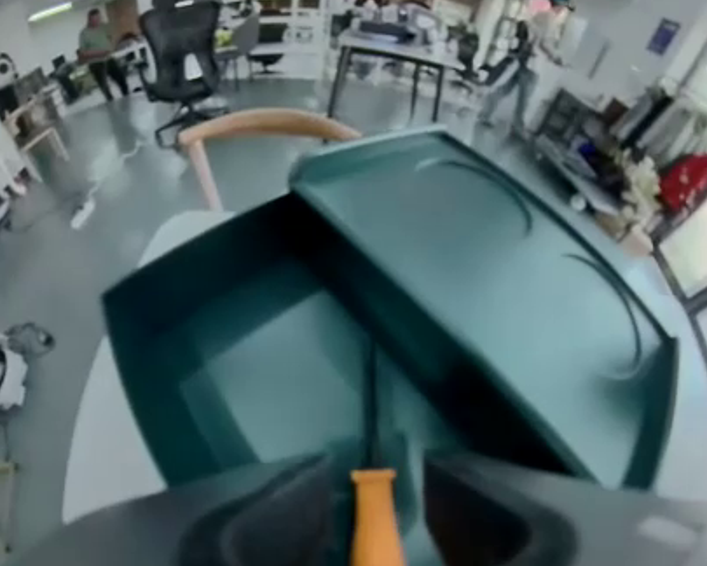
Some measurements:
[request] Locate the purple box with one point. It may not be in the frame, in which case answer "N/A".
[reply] N/A
[request] At which pixel can you see the green box, and how far away, in cm? It may not be in the frame, in which case answer "N/A".
[reply] 154,338, 15.2 centimeters
[request] Verify: the spot at pixel 320,306 has smaller depth from the camera than the spot at pixel 266,173.
[reply] Yes.
